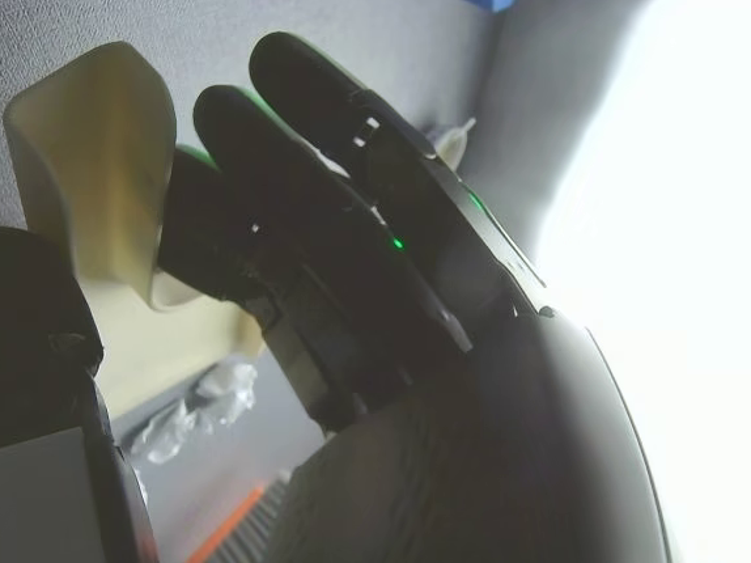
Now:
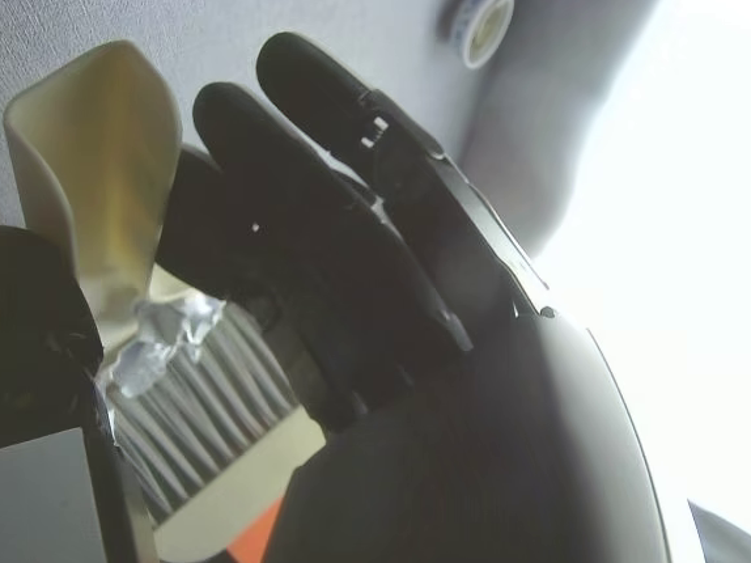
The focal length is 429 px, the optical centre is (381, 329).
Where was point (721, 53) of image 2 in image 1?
[645, 166]
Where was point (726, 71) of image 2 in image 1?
[652, 179]
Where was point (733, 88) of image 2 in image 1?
[660, 192]
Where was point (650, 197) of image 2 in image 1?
[604, 277]
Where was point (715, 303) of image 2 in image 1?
[673, 367]
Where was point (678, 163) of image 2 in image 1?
[623, 250]
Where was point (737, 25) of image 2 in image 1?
[655, 145]
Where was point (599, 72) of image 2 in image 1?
[546, 180]
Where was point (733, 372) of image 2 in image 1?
[700, 429]
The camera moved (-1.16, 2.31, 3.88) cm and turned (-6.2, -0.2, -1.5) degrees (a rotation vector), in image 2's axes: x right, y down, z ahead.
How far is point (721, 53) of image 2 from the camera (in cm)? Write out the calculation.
In image 1: (645, 166)
Lens distortion: too large to triangulate
Estimated depth ~ 25.6 cm
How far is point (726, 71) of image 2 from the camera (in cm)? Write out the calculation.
In image 1: (652, 179)
Lens distortion: too large to triangulate
Estimated depth ~ 26.2 cm
